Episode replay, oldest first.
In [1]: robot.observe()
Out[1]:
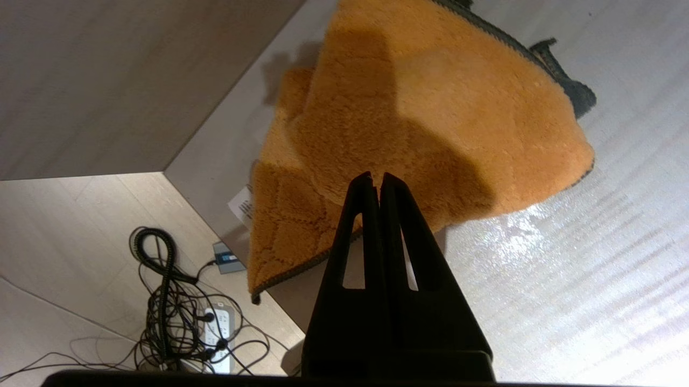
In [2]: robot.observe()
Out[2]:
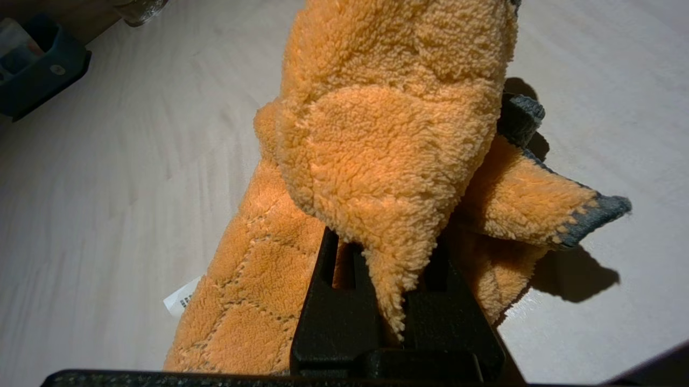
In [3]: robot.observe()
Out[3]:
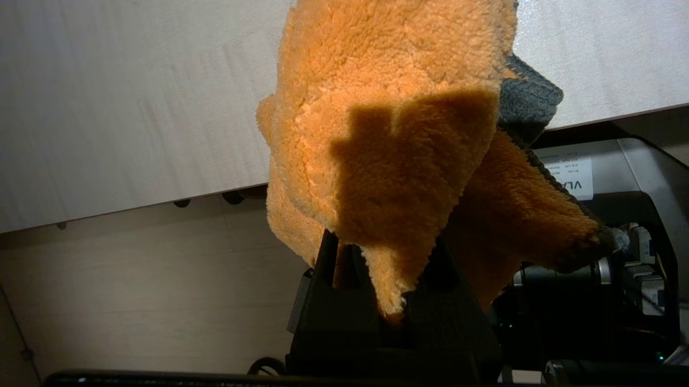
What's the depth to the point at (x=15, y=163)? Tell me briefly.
About 24.8cm from the camera.
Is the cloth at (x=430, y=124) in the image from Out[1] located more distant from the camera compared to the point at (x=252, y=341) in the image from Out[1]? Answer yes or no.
No.
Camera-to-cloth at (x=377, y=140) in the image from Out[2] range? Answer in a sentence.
It's about 8.8cm away.
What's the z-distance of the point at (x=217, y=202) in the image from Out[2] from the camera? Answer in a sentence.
I'd say 22.8cm.
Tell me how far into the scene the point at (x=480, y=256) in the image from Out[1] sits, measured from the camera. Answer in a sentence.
It's roughly 21.6cm from the lens.
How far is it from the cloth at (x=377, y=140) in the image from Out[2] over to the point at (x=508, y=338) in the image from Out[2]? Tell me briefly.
Looks like 9.7cm.
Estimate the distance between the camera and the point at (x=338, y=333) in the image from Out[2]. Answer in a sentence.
The depth is 7.5cm.
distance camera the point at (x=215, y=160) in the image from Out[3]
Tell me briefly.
Close to 19.5cm.
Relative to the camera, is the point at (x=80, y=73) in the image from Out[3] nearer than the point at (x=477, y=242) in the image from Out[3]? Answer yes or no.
No.
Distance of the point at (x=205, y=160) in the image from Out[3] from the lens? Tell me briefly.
Depth: 19.7cm.
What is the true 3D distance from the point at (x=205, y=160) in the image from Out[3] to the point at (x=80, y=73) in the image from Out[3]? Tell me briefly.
Looks like 10.0cm.
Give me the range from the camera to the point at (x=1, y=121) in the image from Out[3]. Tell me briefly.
About 24.1cm.
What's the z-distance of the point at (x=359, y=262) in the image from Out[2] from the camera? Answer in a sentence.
It's 9.3cm away.
